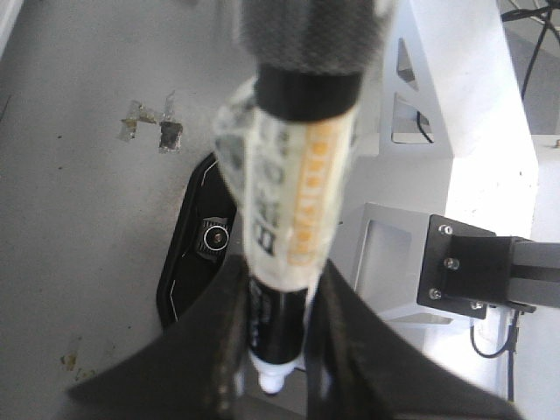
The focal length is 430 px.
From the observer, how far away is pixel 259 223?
2.89 inches

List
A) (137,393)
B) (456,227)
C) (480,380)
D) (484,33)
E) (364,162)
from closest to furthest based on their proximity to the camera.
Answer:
(137,393), (456,227), (484,33), (480,380), (364,162)

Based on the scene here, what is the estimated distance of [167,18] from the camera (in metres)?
1.082

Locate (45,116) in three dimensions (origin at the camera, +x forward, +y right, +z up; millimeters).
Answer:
(959, -522, 164)

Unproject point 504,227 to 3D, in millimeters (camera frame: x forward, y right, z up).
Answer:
(490, 253, -41)

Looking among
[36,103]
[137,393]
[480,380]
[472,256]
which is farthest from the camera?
[36,103]

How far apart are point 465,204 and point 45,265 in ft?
2.809

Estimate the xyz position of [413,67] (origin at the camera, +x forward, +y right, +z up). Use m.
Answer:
(0.434, 0.133, 0.123)

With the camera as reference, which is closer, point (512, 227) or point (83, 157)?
point (512, 227)

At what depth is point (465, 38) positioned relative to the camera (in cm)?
41.4

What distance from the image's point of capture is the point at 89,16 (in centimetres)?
101.4

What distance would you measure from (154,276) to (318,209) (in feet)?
3.287

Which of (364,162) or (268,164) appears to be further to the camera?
(364,162)

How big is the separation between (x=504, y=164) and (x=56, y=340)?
913 mm

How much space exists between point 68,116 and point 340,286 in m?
1.023

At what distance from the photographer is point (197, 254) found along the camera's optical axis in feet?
3.114

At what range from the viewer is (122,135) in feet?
3.334

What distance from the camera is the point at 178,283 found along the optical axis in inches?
36.86

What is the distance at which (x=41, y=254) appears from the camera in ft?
3.054

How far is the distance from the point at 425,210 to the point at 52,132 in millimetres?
836

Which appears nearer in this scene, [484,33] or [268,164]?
[268,164]

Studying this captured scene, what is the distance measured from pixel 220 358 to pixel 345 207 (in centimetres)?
55.2

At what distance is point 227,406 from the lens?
0.193ft
